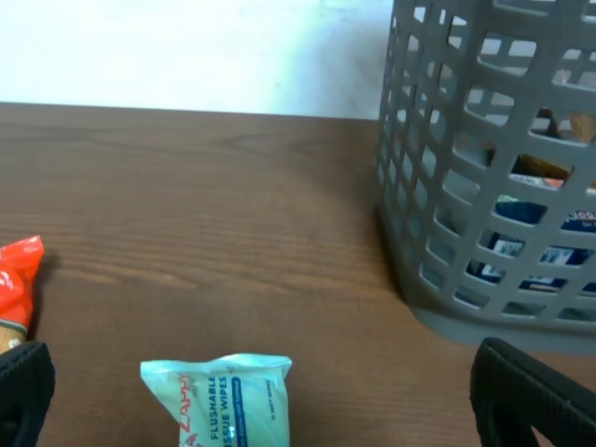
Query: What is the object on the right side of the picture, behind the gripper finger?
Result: It is a grey plastic basket with rounded rectangular holes in its sides.
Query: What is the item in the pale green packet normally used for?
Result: It is normally used for wiping and cleaning yourself, such as when using the toilet.
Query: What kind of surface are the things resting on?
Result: A brown wood-grain tabletop.
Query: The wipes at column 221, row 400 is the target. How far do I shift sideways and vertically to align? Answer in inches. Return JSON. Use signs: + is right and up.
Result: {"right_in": -0.4, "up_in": -3.7}
